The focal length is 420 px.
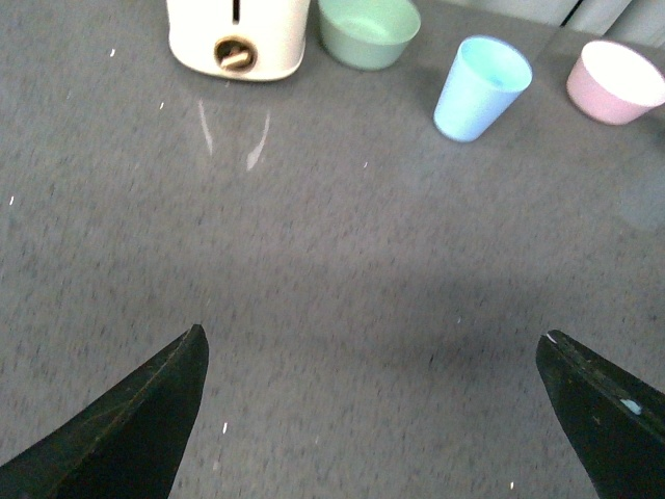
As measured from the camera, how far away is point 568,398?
0.291ft

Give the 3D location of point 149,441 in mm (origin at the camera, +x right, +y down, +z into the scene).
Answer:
(-33, 34, 75)

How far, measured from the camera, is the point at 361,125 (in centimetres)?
43.1

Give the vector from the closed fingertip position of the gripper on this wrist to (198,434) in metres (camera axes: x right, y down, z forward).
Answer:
(-0.092, 0.091, 0.157)

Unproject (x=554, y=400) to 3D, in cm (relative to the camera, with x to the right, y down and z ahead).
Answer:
(5.1, 3.4, 9.5)

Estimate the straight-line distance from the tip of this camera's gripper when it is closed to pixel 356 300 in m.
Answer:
0.230

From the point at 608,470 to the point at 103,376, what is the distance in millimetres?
274

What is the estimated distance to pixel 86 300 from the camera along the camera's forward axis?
285mm

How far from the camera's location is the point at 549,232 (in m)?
0.416

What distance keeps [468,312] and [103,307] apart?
0.280 meters

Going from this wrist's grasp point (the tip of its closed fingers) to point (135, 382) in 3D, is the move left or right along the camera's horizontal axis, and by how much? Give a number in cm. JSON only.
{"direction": "left", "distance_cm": 4.6}

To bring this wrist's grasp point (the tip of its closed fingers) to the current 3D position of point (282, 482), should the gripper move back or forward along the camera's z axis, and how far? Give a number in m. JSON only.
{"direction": "forward", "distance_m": 0.153}

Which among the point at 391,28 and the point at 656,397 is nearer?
the point at 656,397

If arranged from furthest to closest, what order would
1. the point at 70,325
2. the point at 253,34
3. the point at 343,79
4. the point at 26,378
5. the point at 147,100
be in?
1. the point at 343,79
2. the point at 147,100
3. the point at 253,34
4. the point at 70,325
5. the point at 26,378

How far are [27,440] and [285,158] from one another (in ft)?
0.918

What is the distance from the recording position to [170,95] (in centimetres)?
39.3

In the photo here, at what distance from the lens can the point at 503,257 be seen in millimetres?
388

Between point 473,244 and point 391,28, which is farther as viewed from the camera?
point 391,28

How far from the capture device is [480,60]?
1.387 ft

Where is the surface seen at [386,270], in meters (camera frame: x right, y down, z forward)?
(0.046, 0.013, 0.351)

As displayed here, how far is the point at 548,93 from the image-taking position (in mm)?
540

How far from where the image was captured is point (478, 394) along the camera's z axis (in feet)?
1.024

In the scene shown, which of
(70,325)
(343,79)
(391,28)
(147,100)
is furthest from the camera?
(391,28)

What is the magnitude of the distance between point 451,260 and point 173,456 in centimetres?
32.2

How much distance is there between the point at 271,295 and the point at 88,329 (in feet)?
0.412

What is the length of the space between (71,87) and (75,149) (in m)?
0.074

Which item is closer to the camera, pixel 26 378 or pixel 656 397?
pixel 656 397
